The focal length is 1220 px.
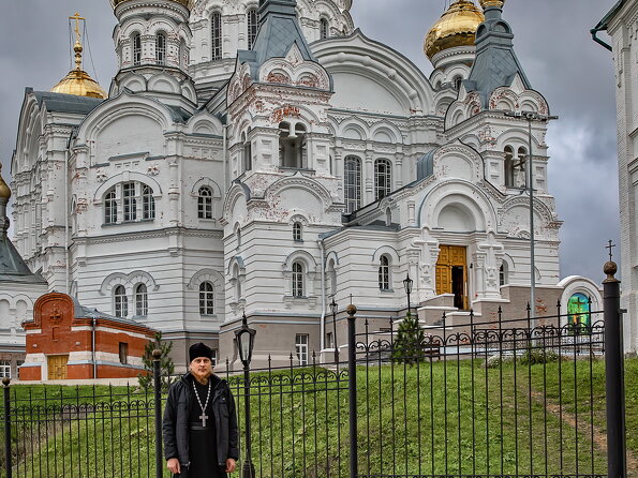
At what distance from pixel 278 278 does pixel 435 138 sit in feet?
31.7

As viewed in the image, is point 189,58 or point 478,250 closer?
point 478,250

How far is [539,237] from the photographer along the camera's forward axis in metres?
39.4

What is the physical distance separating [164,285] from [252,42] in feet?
38.1

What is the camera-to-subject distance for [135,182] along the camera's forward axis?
132 feet

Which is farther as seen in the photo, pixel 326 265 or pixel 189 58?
pixel 189 58

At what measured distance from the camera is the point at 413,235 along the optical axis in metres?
36.5

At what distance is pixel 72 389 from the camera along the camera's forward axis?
27076mm

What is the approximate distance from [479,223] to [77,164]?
13.4 metres

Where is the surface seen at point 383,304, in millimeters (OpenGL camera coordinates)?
(1888, -1932, -36166)

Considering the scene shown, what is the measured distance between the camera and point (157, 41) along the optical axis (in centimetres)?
4395

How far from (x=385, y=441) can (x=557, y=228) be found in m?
25.7

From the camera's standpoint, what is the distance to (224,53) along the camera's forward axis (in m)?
46.2

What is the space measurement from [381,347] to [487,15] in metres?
33.9

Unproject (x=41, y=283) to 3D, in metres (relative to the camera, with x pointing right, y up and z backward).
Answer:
(-9.49, -1.52, -41.45)

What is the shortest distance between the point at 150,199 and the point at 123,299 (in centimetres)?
338

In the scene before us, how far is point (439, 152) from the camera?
3754 cm

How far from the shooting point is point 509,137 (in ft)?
134

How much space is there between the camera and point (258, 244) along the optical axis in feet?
119

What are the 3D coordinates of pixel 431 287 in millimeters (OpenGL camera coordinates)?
(3321, -1430, -36316)

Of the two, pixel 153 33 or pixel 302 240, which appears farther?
pixel 153 33
